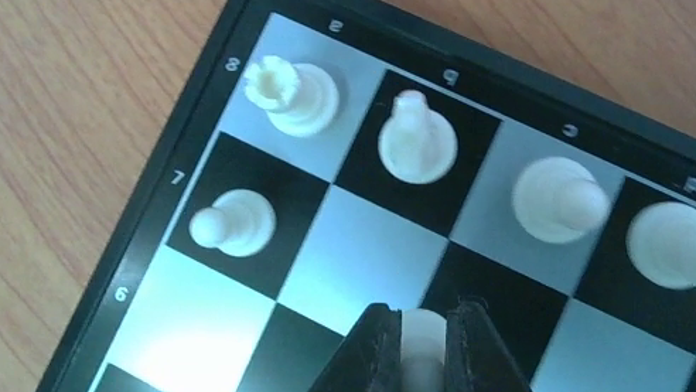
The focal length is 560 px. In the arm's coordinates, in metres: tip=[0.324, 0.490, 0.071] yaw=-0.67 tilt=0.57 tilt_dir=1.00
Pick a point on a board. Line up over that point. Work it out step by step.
Board: at (193, 344)
Where the gripper would land: (428, 334)
Error right in the image: about -0.060 m
Error up in the image: about -0.013 m
Image right, in the arm's axes = (cos(yaw), sin(yaw)) = (cos(-0.67), sin(-0.67)) = (0.784, -0.621)
Image up, in the arm's axes = (-sin(yaw), cos(yaw)) = (0.621, 0.784)
Move = error right * image right + error up * image up = -0.060 * (0.784, -0.621) + (-0.013) * (0.621, 0.784) = (-0.055, 0.027) m
New position = tip + move = (0.324, 0.490) + (-0.055, 0.027) = (0.269, 0.517) m
Distance to move = sqrt((-0.055)^2 + 0.027^2) = 0.061 m
Lined up already (within 0.02 m)? 0.061 >= 0.02, so no
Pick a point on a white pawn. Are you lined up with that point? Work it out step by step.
White pawn: at (238, 224)
Where the gripper would land: (428, 334)
Error right in the image: about -0.044 m
Error up in the image: about 0.016 m
Image right, in the arm's axes = (cos(yaw), sin(yaw)) = (cos(-0.67), sin(-0.67)) = (0.784, -0.621)
Image up, in the arm's axes = (-sin(yaw), cos(yaw)) = (0.621, 0.784)
Move = error right * image right + error up * image up = -0.044 * (0.784, -0.621) + 0.016 * (0.621, 0.784) = (-0.025, 0.040) m
New position = tip + move = (0.324, 0.490) + (-0.025, 0.040) = (0.299, 0.530) m
Distance to move = sqrt((-0.025)^2 + 0.040^2) = 0.047 m
Lined up (within 0.02 m)? 0.047 >= 0.02, so no
